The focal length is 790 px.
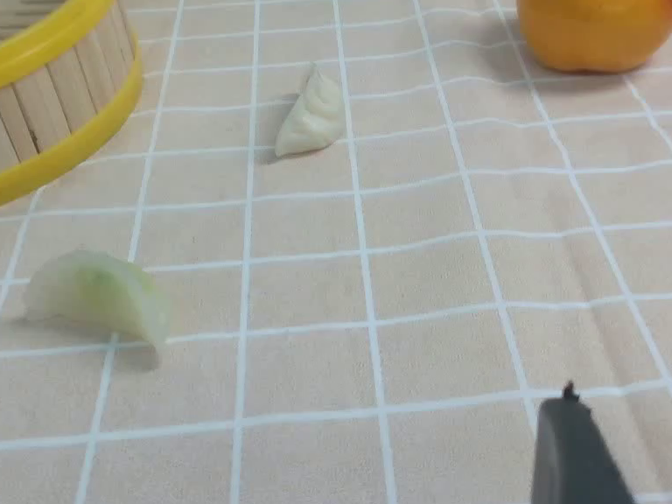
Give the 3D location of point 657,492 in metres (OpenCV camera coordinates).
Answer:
(0.095, 0.071, 0.235)

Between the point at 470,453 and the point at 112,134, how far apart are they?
0.813 feet

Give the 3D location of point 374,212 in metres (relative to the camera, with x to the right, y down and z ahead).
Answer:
(0.016, -0.017, 0.342)

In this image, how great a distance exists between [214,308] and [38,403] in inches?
2.78

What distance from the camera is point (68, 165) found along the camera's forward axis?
0.379 metres

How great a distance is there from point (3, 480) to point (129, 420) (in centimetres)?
4.3

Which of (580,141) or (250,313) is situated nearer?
(250,313)

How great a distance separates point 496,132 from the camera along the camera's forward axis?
14.91 inches

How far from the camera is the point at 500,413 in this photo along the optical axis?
25.9cm

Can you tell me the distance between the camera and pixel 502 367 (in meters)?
0.274

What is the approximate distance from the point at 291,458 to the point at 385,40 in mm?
279

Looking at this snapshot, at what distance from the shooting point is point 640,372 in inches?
10.55

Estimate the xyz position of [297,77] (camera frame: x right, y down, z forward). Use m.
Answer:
(-0.021, -0.095, 0.433)

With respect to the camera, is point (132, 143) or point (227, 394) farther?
point (132, 143)

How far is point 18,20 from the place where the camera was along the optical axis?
1.435 ft

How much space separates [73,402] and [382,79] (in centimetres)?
23.7

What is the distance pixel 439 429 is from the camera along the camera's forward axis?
0.257 m

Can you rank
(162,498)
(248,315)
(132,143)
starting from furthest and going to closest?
(132,143), (248,315), (162,498)

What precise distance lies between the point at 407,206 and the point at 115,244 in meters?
0.126

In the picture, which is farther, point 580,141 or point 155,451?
point 580,141

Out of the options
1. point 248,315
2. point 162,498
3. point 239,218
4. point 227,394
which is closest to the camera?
point 162,498

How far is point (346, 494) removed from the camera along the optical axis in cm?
24.3

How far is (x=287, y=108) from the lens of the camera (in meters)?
0.411
